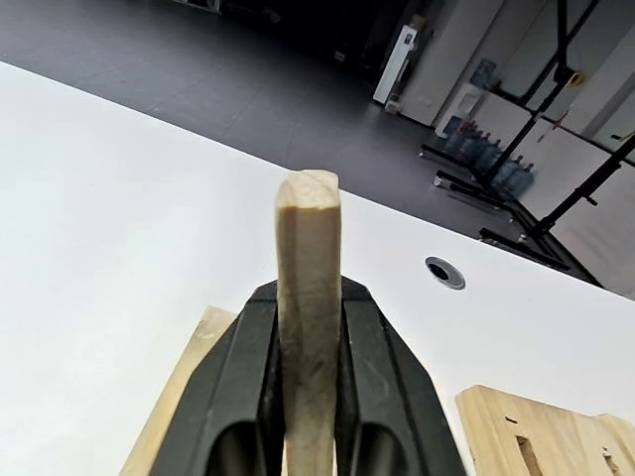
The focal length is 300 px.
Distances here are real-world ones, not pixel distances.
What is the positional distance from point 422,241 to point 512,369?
197mm

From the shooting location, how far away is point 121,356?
0.599 ft

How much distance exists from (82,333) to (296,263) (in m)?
0.191

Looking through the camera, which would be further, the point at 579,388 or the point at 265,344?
the point at 579,388

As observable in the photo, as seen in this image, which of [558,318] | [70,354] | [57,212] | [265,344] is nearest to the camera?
[265,344]

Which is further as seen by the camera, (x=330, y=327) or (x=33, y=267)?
(x=33, y=267)

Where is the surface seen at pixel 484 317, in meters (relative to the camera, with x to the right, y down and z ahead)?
(0.196, 0.069, 0.355)

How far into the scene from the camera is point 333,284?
0.062 meters

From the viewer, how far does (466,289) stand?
387mm

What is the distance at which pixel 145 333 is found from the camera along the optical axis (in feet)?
0.649

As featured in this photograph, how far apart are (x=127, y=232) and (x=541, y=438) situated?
0.360 m

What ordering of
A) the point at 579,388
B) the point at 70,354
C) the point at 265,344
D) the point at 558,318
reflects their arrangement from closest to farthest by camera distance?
1. the point at 265,344
2. the point at 70,354
3. the point at 579,388
4. the point at 558,318

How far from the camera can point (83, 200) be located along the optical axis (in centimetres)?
26.3

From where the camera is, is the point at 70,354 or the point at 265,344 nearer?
the point at 265,344

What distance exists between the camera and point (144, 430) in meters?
0.157

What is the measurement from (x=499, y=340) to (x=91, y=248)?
398 mm

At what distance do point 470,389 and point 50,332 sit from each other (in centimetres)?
28.9

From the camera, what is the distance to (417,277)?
36.6 cm

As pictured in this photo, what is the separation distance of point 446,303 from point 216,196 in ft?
0.947

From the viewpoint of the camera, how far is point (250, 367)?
0.196 feet

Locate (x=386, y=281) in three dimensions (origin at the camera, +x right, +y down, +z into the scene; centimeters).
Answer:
(7.7, 2.4, 33.8)

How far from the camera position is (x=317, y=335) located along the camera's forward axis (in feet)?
0.214

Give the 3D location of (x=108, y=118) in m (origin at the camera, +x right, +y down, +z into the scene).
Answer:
(-0.260, -0.176, 0.375)
